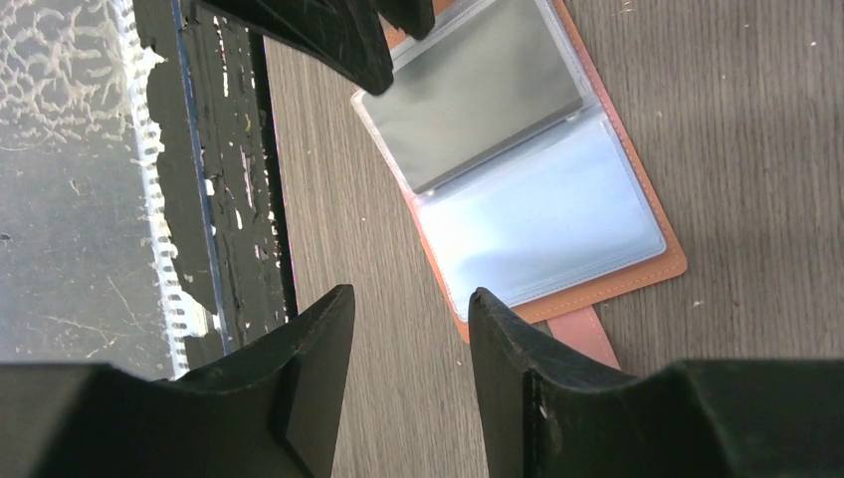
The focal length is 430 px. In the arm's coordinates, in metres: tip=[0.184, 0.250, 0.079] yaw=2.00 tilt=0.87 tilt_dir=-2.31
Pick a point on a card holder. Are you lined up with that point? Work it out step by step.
Card holder: at (494, 124)
Going straight down, the gripper lands at: (462, 272)
Offset right in the image ≈ 0.014 m
Offset up in the image ≈ 0.066 m
Image right, in the arm's axes = (cos(yaw), sin(yaw)) = (cos(2.00), sin(2.00)) = (-0.416, 0.909)
Image up, in the arm's axes = (-sin(yaw), cos(yaw)) = (-0.909, -0.416)
Move = offset right × image right + offset up × image up = 0.014 × (-0.416, 0.909) + 0.066 × (-0.909, -0.416) = (-0.066, -0.015) m
Target = tip + move = (0.184, 0.250) + (-0.066, -0.015) = (0.118, 0.235) m
Length of the move = √((-0.066)² + (-0.015)²) = 0.068 m
Lined up (within 0.02 m)? 0.068 ≥ 0.02, so no
